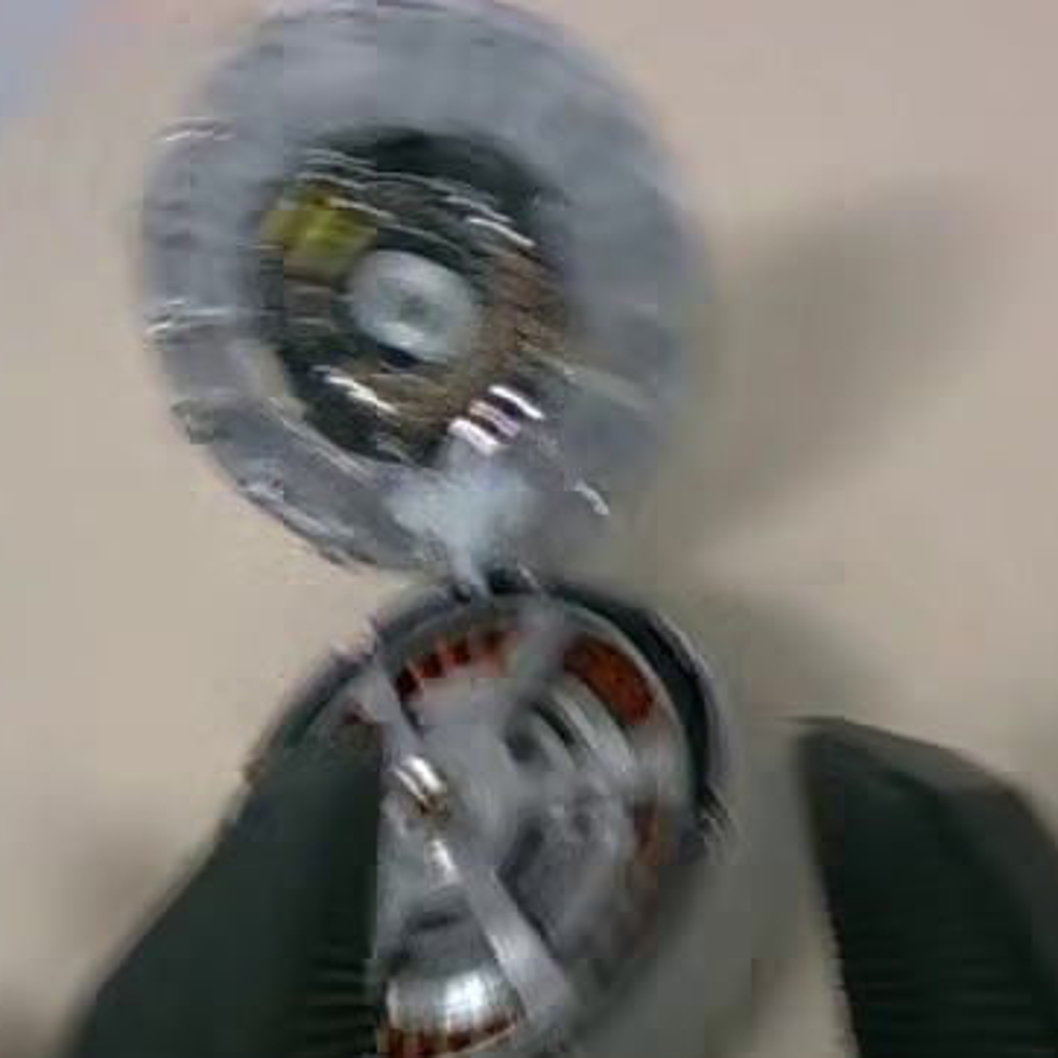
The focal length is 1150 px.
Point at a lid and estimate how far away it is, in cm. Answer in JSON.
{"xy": [422, 249], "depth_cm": 18.4}
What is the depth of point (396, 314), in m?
0.189
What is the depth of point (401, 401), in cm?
19.5
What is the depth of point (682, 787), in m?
0.162
